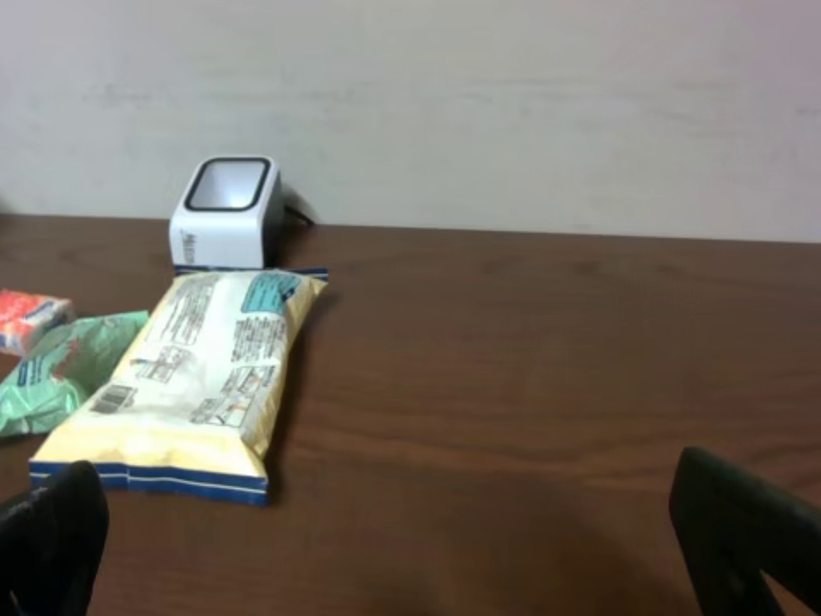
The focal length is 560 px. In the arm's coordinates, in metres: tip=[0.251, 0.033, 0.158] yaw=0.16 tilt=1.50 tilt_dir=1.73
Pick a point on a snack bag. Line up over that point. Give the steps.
Snack bag: pixel (171, 428)
Going straight down, the gripper lands: below the picture
Error right in the picture ≈ -0.117 m
Error up in the picture ≈ 0.162 m
Picture right, in the arm's axes = (cos(yaw), sin(yaw)) = (cos(0.16), sin(0.16)) = (0.987, 0.159)
Picture up, in the arm's axes = (-sin(yaw), cos(yaw)) = (-0.159, 0.987)
Move = error right · picture right + error up · picture up = -0.117 · (0.987, 0.159) + 0.162 · (-0.159, 0.987) = (-0.141, 0.141) m
New position = tip + move = (0.251, 0.033) + (-0.141, 0.141) = (0.110, 0.174) m
Length of the move = √((-0.141)² + 0.141²) = 0.199 m
Lined up before the move (within 0.02 m)? 0.199 ≥ 0.02, so no
